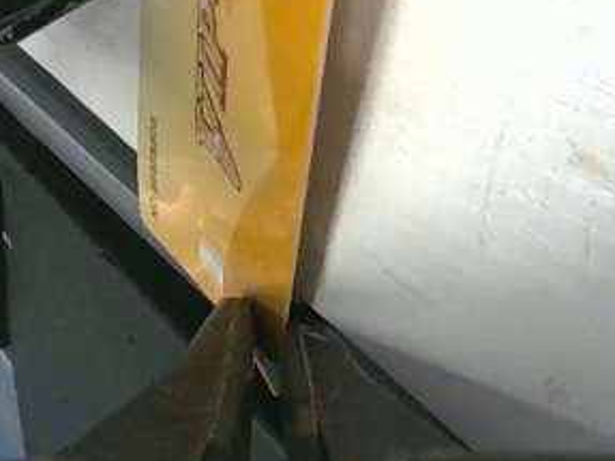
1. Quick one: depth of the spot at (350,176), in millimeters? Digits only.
118
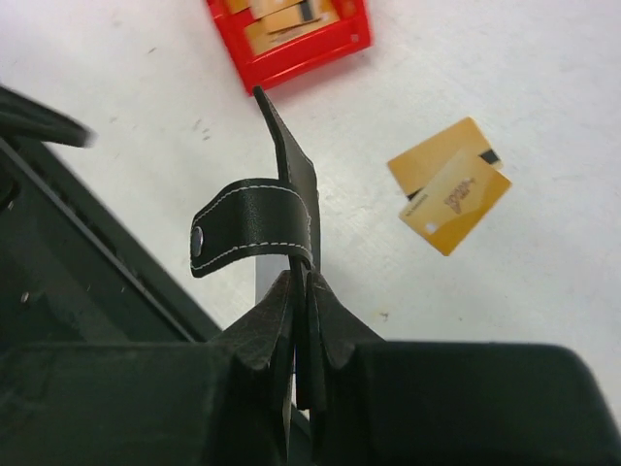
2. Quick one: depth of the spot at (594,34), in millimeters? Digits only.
332
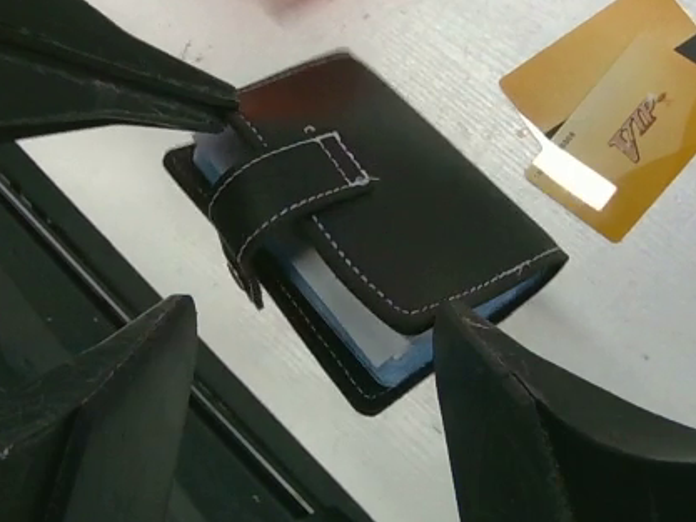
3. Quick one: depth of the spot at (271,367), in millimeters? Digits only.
353
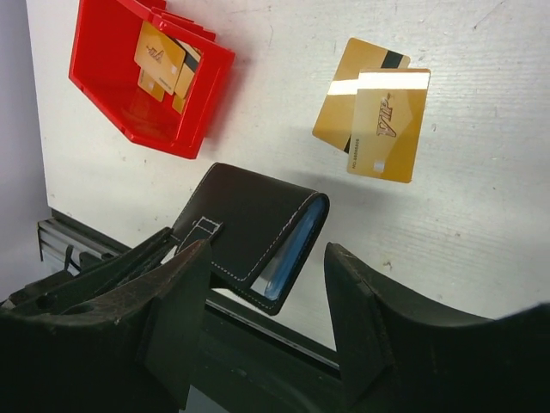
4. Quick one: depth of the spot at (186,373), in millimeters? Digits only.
109
